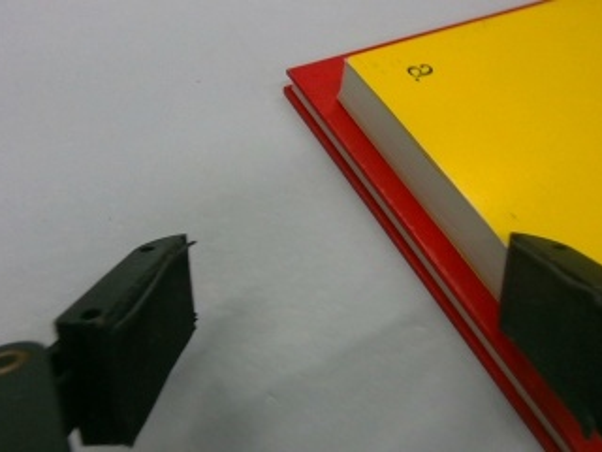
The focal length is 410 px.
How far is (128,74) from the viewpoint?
0.167m

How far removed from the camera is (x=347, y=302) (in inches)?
4.69

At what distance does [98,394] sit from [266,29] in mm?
172

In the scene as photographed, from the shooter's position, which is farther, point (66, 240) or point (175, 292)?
point (66, 240)

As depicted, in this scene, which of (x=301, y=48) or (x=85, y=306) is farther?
(x=301, y=48)

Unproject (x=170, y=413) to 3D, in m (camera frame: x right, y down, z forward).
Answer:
(-0.032, 0.046, 0.101)

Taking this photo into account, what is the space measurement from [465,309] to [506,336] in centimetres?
1.2

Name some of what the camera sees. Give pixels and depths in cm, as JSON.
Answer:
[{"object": "yellow book", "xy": [559, 123], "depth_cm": 12.2}]

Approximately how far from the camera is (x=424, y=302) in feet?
0.394

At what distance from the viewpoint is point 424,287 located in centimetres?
12.3

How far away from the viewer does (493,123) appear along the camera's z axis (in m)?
0.121

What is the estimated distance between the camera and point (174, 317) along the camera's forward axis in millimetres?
82

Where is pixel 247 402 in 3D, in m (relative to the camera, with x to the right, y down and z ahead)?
(-0.013, 0.045, 0.104)

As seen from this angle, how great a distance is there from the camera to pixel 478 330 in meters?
0.107

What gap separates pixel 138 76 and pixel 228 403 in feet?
0.432

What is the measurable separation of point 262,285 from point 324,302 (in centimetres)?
1.9

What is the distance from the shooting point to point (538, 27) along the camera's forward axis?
0.487 feet

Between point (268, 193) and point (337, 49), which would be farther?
point (337, 49)
